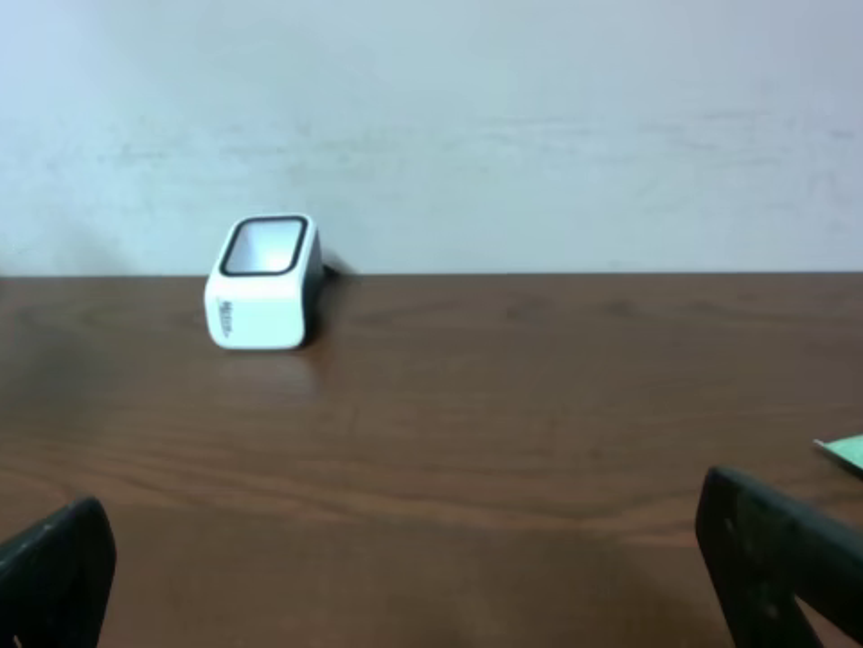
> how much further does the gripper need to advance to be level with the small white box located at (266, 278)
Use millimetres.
Approximately 398 millimetres.
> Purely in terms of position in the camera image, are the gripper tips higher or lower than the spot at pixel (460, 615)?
In the camera image, the gripper tips appear higher than the spot at pixel (460, 615).
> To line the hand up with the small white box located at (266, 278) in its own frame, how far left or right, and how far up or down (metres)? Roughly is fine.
Go 0.11 metres to the left and 0.10 metres down.
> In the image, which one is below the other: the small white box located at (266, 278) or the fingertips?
In the image, the fingertips are below the small white box located at (266, 278).
